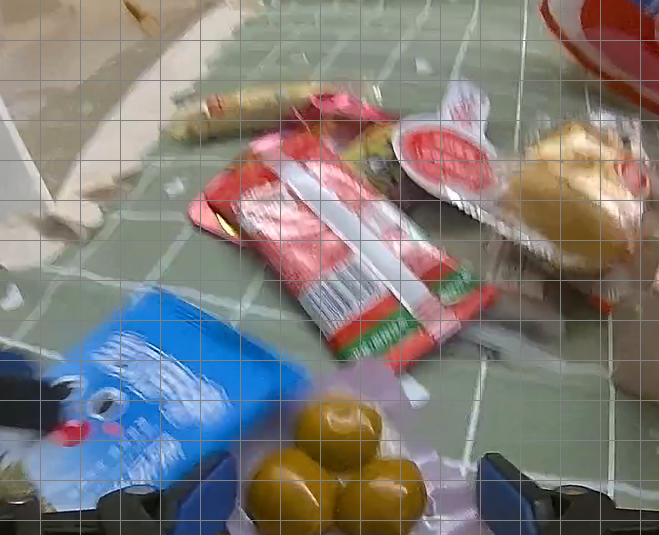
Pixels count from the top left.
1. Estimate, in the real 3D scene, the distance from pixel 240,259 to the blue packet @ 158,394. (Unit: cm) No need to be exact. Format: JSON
{"value_cm": 9}
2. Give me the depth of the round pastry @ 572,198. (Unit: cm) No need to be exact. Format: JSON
{"value_cm": 20}
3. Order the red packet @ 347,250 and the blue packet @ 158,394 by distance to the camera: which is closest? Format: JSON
{"value": "blue packet"}
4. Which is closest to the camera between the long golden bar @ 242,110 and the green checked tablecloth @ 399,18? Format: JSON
{"value": "long golden bar"}
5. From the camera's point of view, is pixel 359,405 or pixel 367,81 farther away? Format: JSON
{"value": "pixel 367,81"}
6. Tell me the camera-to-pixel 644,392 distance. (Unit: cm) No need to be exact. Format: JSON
{"value_cm": 18}
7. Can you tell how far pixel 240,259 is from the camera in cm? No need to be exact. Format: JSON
{"value_cm": 25}
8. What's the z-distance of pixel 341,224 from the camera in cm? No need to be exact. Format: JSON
{"value_cm": 24}
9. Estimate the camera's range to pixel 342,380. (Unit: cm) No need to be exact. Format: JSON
{"value_cm": 20}
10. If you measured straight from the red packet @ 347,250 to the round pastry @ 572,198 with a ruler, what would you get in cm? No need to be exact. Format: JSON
{"value_cm": 9}
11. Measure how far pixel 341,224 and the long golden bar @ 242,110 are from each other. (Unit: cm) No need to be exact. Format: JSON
{"value_cm": 14}
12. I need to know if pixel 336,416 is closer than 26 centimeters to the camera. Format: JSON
{"value": true}
